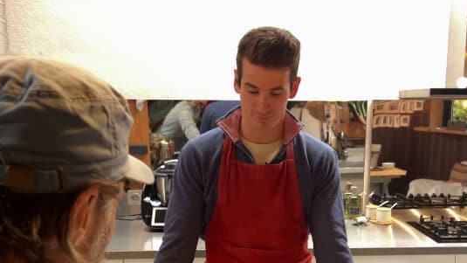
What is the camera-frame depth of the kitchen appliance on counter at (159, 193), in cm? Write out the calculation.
Edge pixels: (166, 159), (151, 231)
Actual size parallel to the image plane ~ 35.7 cm
Size in pixels = sqrt((166 - 151)**2 + (231 - 159)**2) = 74 px
Focal length ~ 580 px
Distance = focal length * actual size / size in pixels = 580 * 35.7 / 74 = 279.8 cm
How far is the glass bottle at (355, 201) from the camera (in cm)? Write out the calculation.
Edge pixels: (354, 185), (354, 217)
Actual size parallel to the image plane ~ 16.9 cm
Size in pixels = 217 - 185 = 32 px
Distance = focal length * actual size / size in pixels = 580 * 16.9 / 32 = 306.3 cm
